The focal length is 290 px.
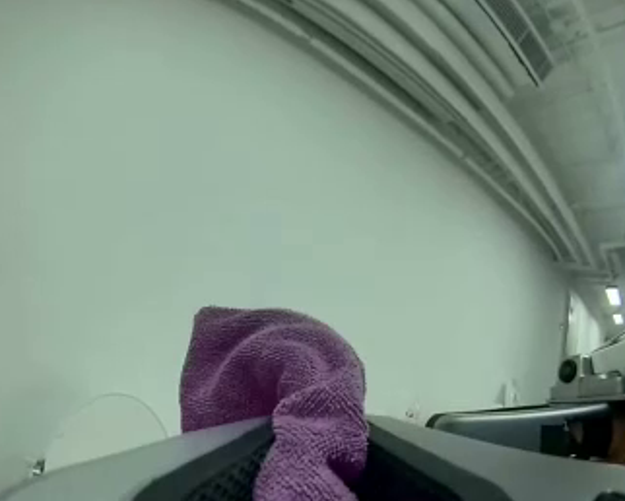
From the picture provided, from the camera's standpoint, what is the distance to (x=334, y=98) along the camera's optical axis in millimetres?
1494

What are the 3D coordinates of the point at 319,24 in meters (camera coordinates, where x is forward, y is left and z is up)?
(1.377, -0.037, 1.213)

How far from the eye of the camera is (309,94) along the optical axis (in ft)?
4.632

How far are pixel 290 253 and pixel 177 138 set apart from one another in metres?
0.654

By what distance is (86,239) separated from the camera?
861mm

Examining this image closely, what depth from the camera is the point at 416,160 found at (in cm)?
178.5

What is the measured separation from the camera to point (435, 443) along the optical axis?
0.249ft

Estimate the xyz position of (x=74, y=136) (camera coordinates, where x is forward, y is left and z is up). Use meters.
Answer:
(0.863, 0.852, 0.427)

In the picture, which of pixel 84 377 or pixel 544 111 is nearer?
pixel 84 377

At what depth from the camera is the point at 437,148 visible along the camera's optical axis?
193.2cm

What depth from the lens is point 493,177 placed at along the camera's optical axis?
210.6cm

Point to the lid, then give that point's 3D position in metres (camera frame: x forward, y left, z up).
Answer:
(105,430), at (0.603, 0.558, -0.472)

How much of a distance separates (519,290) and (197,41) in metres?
3.100

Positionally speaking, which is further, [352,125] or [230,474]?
[352,125]

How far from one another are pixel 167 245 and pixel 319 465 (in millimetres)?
1077

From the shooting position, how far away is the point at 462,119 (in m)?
1.682

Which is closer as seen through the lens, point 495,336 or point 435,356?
point 435,356

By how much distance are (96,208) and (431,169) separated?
6.121ft

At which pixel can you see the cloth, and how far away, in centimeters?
(280, 373), 10.0 centimeters
